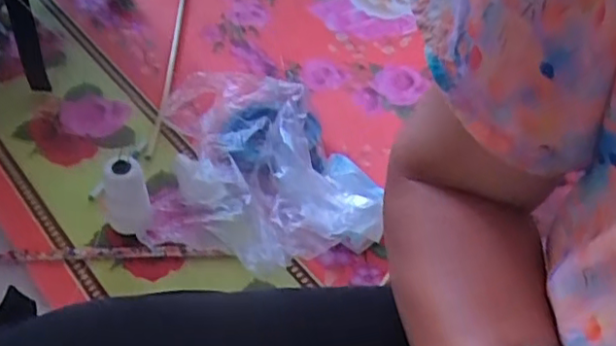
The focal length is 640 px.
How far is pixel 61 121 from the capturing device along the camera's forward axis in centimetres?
93.9

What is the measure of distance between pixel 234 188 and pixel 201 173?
4.5 centimetres

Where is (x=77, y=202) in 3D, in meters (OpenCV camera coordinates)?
(-0.318, 0.041, 0.879)

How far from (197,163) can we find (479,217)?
0.551 metres

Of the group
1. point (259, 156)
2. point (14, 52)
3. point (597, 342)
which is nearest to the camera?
point (597, 342)

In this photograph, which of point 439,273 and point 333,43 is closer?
point 439,273

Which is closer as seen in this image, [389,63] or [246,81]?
[246,81]

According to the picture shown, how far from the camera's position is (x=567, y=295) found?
264mm

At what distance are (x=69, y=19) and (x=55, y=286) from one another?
0.497 m

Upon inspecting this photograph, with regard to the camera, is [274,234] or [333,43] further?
[333,43]

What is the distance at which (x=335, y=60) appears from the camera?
1020 mm

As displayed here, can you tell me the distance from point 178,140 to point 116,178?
0.535ft

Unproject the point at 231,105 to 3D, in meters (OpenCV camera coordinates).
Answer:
(-0.108, -0.096, 0.902)

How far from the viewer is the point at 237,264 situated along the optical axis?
0.786 metres

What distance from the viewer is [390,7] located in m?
1.210

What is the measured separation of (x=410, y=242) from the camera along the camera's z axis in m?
0.319

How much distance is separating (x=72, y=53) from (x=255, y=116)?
0.321 meters

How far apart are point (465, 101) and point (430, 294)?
92mm

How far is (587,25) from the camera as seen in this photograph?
0.229 meters

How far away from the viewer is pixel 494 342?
0.268 meters

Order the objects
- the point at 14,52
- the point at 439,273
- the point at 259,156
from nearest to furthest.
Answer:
the point at 439,273 → the point at 259,156 → the point at 14,52

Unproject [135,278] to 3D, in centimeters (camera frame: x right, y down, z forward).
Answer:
(-21.1, 12.9, 78.0)

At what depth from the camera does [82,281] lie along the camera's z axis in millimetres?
779
